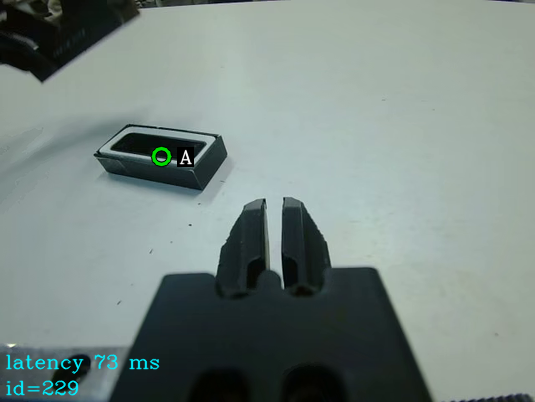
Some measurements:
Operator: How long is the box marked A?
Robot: about 10.9 cm
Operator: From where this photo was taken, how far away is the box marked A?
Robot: about 20.6 cm
